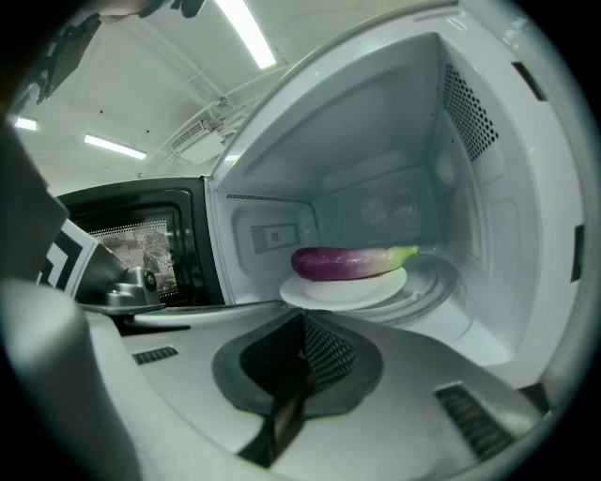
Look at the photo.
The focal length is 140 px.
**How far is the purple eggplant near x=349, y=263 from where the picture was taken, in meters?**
0.154 m

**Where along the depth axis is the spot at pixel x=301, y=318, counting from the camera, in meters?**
0.097 m

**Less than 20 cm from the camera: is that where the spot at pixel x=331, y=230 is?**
no

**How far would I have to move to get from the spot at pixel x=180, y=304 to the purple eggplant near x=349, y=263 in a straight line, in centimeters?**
23.9 cm

